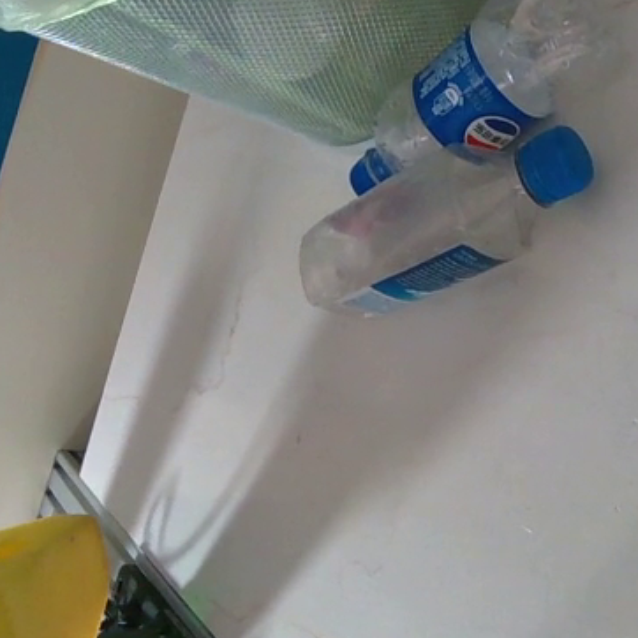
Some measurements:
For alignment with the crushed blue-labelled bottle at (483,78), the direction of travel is right.
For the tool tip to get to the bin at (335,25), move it 1.1 inches to the left, 1.7 inches up and 11.4 inches forward.
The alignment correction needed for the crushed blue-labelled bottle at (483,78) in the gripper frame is 1.7 inches to the right and 0.9 inches up.
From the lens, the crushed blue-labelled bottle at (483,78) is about 12.4 inches away.
